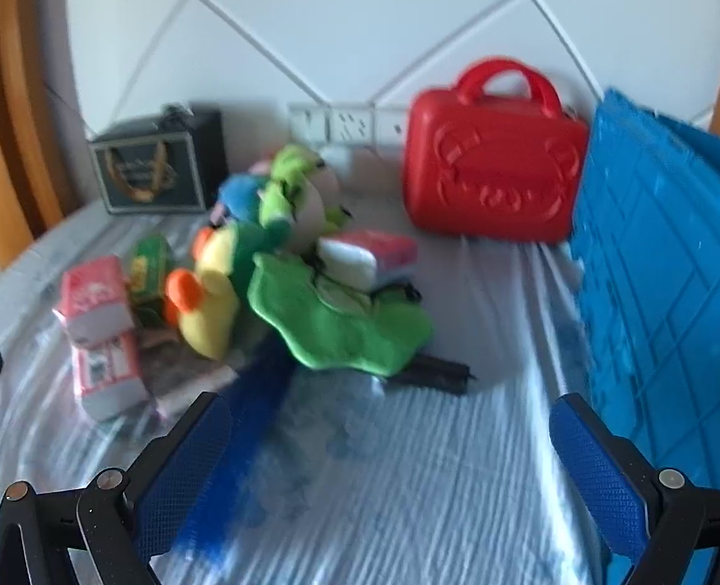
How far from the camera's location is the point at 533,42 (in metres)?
0.510

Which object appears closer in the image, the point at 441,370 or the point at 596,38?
the point at 441,370

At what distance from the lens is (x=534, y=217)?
553 millimetres

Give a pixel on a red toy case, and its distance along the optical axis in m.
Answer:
[493,167], 0.514 m

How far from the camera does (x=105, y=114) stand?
663 mm

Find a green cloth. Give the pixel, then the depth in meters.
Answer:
(335,325), 0.392 meters

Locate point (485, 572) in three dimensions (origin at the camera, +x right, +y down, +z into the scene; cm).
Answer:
(10.2, 24.4, 25.8)

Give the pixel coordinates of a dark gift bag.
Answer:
[159,167]

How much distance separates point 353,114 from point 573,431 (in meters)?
0.659

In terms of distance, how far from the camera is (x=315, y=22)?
1.771 ft

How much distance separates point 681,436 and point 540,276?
41.3cm

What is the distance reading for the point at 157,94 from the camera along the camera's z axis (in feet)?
2.088

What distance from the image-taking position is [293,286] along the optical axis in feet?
1.328

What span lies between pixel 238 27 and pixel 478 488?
767 millimetres

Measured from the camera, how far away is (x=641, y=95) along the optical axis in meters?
0.519

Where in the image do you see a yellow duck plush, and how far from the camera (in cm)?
(209, 293), 40.8 cm

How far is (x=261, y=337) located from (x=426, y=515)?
0.913ft

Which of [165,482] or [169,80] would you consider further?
[169,80]

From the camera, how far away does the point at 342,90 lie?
619mm

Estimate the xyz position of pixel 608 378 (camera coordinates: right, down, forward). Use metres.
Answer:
(0.218, 0.078, 0.287)

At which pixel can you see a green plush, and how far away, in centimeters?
(291,193), 50.8 centimeters

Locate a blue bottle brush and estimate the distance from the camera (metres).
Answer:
(235,457), 0.333 metres

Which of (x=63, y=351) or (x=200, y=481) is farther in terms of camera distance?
(x=63, y=351)
